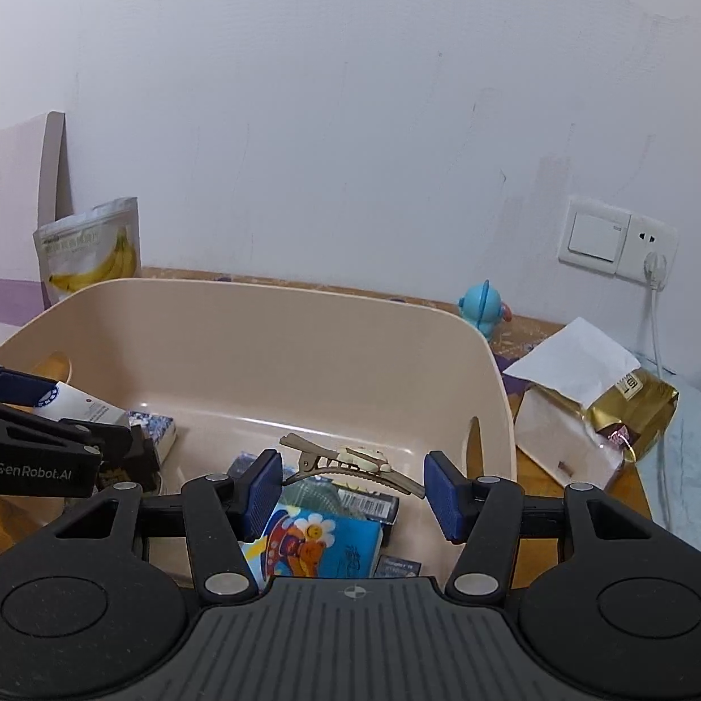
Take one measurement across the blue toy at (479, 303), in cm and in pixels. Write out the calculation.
Actual size ~ 5.0 cm
Edges: (466, 291), (498, 322)
Size in pixels = sqrt((498 - 466)**2 + (322 - 291)**2) = 45 px
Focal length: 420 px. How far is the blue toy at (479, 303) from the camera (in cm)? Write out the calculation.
Distance from the camera = focal length * actual size / size in pixels = 420 * 5.0 / 45 = 46.7 cm
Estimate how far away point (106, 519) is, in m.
0.076
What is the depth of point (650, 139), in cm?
37.7
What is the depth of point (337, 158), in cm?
48.5
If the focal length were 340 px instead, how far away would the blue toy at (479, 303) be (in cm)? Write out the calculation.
Distance from the camera = focal length * actual size / size in pixels = 340 * 5.0 / 45 = 37.8 cm
